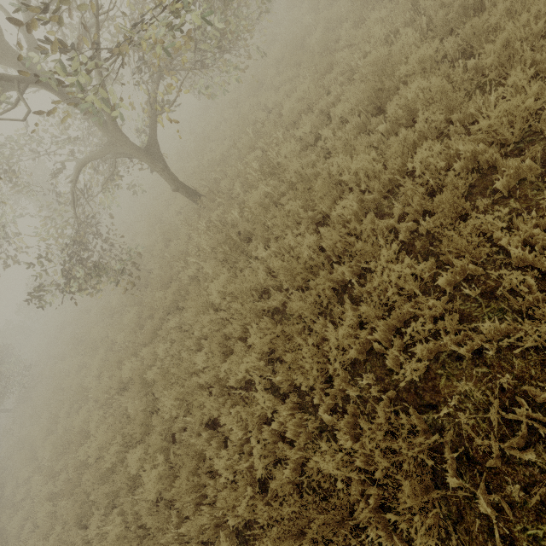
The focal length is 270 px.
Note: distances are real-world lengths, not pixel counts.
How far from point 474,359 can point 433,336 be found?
46 cm

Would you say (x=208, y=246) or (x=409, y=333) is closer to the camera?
(x=409, y=333)

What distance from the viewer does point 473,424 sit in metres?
2.73

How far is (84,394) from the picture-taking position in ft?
32.4

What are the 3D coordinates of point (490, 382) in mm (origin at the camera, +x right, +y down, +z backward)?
(2208, 1111, -2766)

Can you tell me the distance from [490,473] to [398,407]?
2.95ft

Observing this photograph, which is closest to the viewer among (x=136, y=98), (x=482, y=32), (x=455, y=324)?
(x=455, y=324)

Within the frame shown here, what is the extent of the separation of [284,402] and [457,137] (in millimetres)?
4784

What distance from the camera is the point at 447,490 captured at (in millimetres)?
2668

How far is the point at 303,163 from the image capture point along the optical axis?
5.98 metres

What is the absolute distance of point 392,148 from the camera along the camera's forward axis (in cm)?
422

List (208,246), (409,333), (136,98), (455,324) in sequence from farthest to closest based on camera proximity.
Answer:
(136,98)
(208,246)
(409,333)
(455,324)

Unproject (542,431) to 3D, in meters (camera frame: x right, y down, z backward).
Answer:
(2.14, 1.26, -2.17)

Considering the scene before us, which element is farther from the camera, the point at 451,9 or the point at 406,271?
the point at 451,9

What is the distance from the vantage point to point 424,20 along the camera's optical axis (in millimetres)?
5297

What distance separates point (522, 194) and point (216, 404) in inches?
211

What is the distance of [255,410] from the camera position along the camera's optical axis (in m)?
4.25

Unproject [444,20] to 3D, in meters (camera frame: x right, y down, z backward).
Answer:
(3.13, -4.60, -4.96)

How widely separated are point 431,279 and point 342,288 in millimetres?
1362

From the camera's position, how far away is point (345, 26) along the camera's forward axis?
745 centimetres

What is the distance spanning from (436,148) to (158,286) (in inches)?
329

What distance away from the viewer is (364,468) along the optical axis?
10.6 ft
